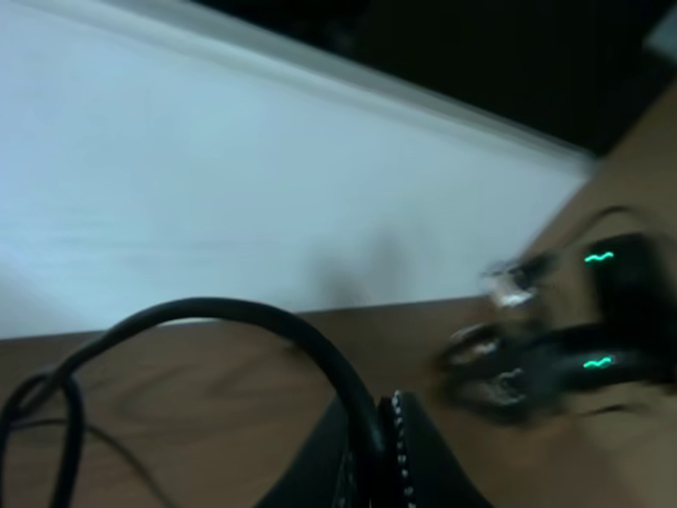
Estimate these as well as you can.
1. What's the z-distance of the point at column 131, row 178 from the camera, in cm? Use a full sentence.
The distance from the camera to the point at column 131, row 178 is 43.9 cm.
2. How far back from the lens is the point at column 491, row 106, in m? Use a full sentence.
The point at column 491, row 106 is at a depth of 0.682 m.
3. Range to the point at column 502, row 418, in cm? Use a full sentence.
The point at column 502, row 418 sits 36.6 cm from the camera.
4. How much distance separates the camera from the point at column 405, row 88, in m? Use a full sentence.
The point at column 405, row 88 appears at a camera distance of 0.562 m.
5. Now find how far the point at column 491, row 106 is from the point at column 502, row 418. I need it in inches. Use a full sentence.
The distance from the point at column 502, row 418 to the point at column 491, row 106 is 19.3 in.
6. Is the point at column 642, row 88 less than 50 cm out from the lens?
No.
